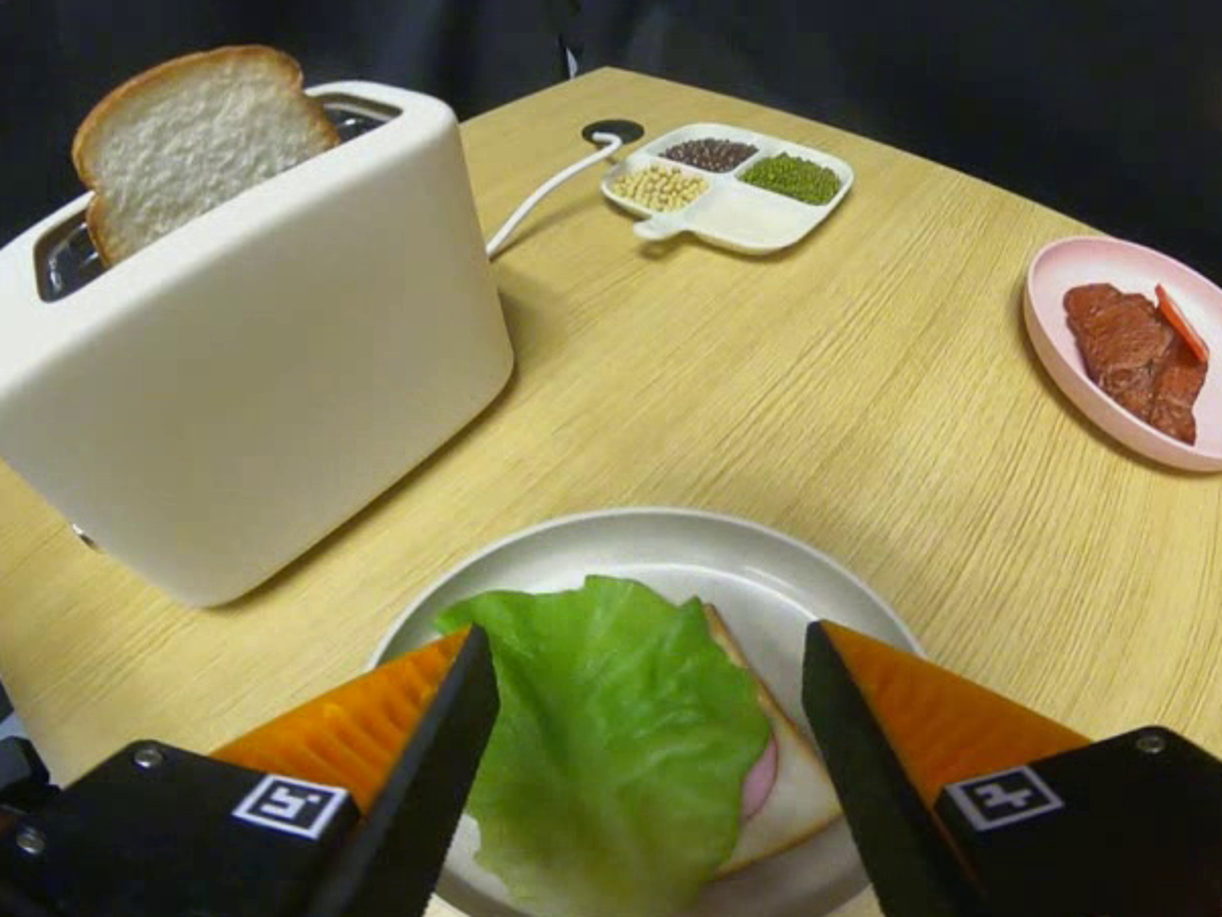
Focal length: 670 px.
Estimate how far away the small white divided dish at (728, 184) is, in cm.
48.7
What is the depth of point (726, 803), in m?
0.158
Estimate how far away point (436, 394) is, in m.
0.276
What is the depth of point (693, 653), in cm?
20.2
